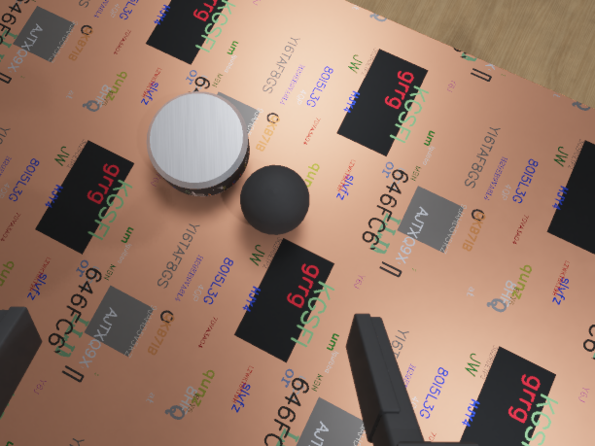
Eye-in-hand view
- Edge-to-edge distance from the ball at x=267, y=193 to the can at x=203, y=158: 1.2 centimetres
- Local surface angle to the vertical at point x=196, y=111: 90°
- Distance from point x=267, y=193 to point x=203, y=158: 6.6 centimetres
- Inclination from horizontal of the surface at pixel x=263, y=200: 22°
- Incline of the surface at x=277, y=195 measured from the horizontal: 7°
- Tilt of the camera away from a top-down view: 11°
